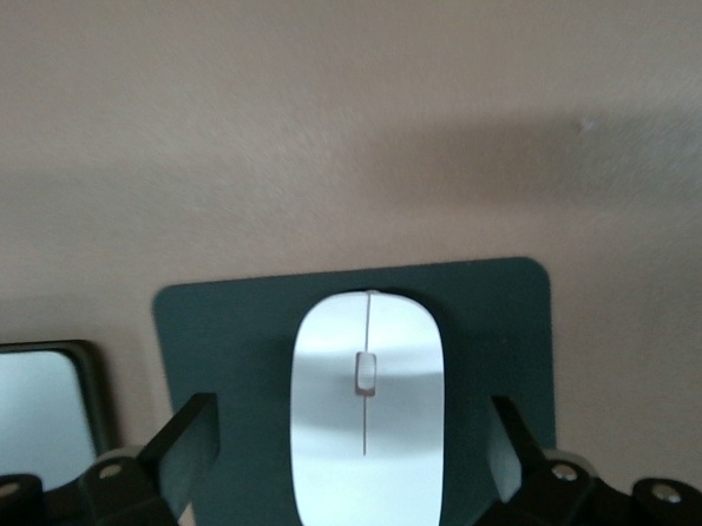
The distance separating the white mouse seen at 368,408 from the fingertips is 7 mm.
